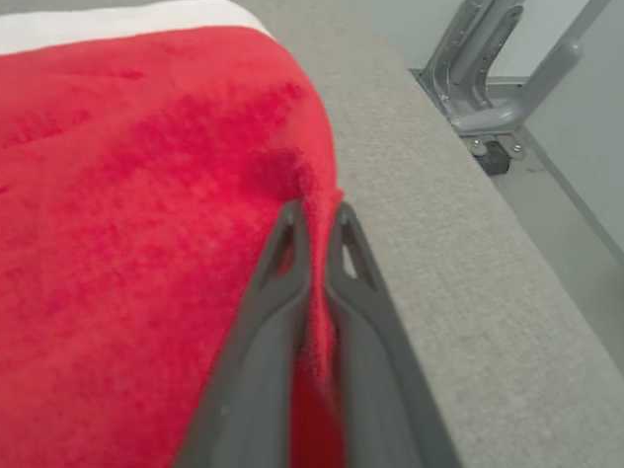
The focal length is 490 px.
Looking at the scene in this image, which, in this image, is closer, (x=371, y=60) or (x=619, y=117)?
(x=371, y=60)

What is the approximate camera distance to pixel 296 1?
0.311 metres

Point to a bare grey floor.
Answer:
(612,274)

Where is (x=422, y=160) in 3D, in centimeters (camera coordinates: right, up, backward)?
(5.7, 3.9, -24.9)

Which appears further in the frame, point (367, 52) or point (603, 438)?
point (367, 52)

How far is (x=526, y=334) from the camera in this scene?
0.206 metres

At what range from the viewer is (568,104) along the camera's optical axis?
72.3cm

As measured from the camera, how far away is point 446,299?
0.200 metres

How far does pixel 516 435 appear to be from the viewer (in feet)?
0.578

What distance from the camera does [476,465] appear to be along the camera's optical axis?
0.540 ft

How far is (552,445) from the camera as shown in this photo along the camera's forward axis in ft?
0.588

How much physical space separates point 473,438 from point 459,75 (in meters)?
0.767

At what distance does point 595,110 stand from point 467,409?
67.5cm

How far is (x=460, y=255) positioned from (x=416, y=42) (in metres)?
0.661

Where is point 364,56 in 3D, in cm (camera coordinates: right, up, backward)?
(3.3, 11.2, -29.4)

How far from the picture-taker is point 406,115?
27.1 cm

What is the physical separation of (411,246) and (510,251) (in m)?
0.058
